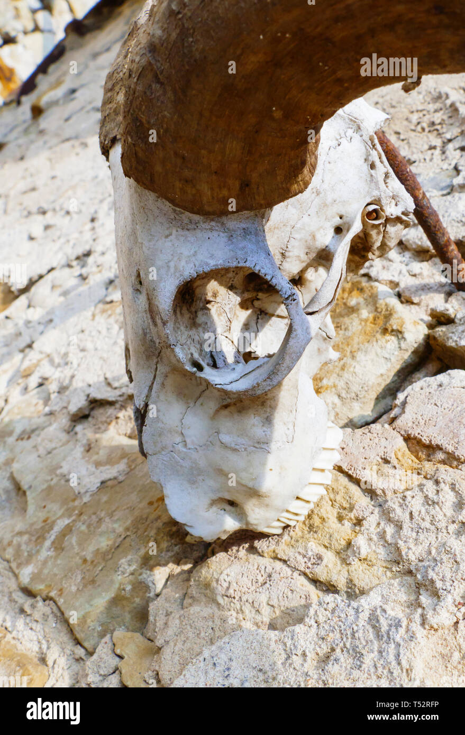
### How far is the animal skull at [248, 329] from where the picture was taken? Answer in cm. Just the number.
37.9

### Using depth, how far is the animal skull at [248, 329] from the row of teeth at [312, 484]? Answer in cm. Just the number.
7.2

### What is the true 3D distance from the surface at [175, 201] to the surface at [358, 125]? Answer in cm. Just the number.
10.8

### How much more distant than the row of teeth at [312, 484] is the surface at [392, 329]? Answer in cm. Just the number.
8.7

### Measured from the camera, is the surface at [175, 201] farther than the surface at [228, 584]? Answer yes or no.
No

### If I'm looking through this camera, how far away is the surface at [358, 125]? Answer in cm. Just the number.
38.6

